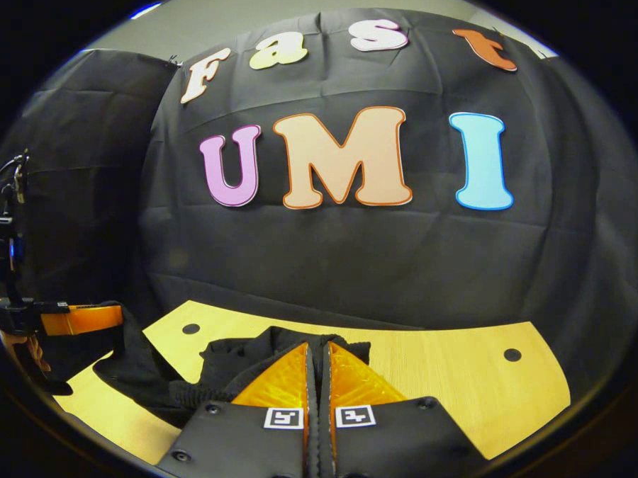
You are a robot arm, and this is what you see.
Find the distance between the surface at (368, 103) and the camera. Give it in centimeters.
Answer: Maybe 52.4 cm.
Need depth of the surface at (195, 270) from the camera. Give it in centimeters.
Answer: Maybe 86.5 cm.
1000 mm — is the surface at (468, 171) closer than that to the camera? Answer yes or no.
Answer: Yes.
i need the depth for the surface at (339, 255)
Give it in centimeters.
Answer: Estimated at 64.2 cm.
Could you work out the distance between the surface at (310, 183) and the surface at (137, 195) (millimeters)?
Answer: It's about 869 mm.
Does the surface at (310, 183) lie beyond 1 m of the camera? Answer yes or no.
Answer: No.
